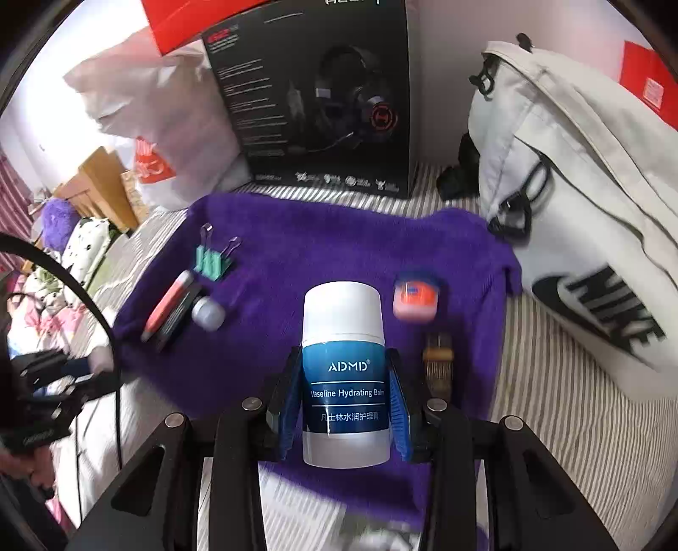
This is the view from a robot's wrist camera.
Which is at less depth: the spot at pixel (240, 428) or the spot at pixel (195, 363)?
the spot at pixel (240, 428)
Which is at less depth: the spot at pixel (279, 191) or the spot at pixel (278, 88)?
the spot at pixel (278, 88)
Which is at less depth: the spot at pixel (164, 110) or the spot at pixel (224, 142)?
the spot at pixel (164, 110)
